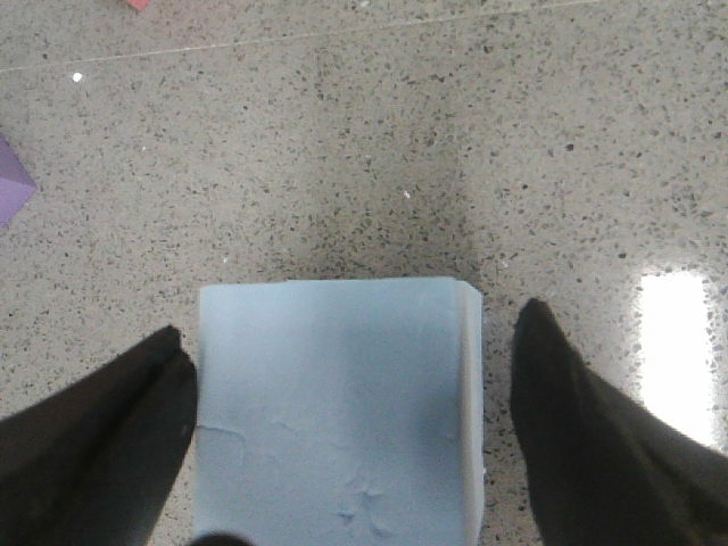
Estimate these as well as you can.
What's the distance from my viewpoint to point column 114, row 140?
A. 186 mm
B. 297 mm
B. 297 mm

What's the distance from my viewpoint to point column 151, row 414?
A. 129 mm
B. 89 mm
B. 89 mm

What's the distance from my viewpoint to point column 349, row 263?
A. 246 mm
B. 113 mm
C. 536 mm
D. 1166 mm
A. 246 mm

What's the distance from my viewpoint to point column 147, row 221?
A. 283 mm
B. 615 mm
A. 283 mm

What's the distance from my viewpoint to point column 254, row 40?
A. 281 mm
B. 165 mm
A. 281 mm

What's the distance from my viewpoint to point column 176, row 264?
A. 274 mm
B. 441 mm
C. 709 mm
A. 274 mm

